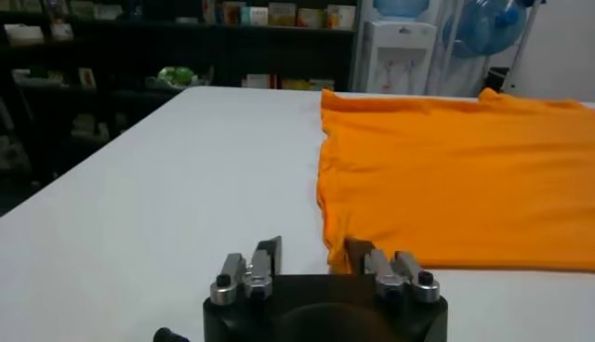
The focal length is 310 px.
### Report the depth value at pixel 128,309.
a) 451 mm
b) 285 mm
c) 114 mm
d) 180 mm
d

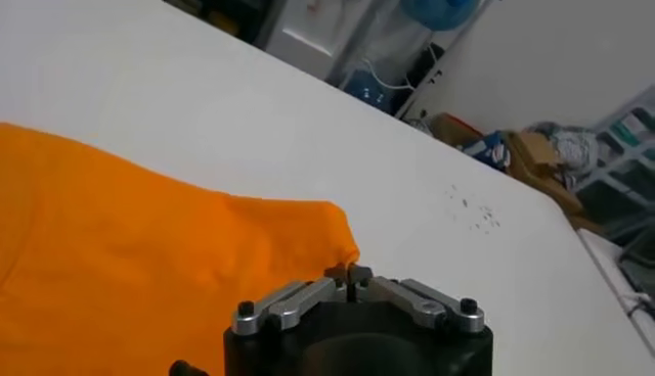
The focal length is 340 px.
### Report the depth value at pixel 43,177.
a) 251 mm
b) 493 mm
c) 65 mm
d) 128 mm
a

